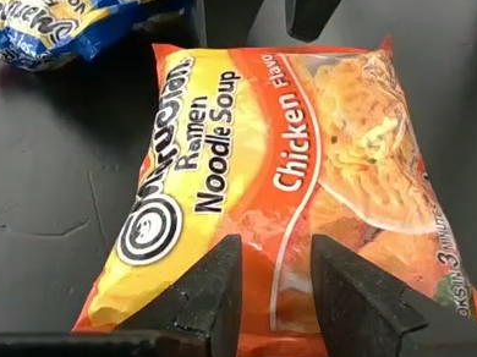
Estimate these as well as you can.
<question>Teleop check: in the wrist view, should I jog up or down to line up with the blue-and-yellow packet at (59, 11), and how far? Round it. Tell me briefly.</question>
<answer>Target offset 0.07 m up.</answer>
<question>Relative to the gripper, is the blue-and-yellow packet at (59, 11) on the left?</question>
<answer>Yes.</answer>
